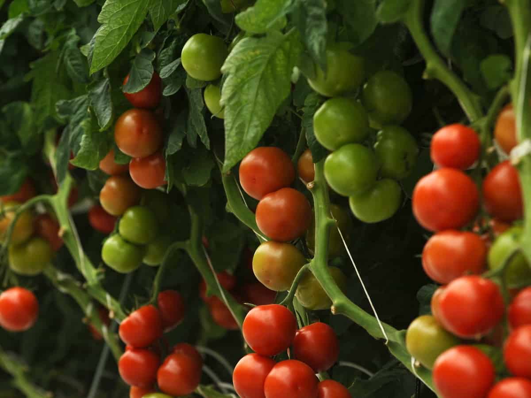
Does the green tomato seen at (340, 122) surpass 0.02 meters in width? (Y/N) Y
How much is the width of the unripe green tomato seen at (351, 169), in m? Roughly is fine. 0.06 meters
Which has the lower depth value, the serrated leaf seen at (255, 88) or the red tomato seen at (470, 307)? the red tomato
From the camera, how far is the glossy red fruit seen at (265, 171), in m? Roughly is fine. 1.19 meters
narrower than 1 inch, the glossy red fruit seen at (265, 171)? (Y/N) N
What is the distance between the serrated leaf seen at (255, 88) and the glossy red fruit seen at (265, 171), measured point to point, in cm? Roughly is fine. 15 centimeters
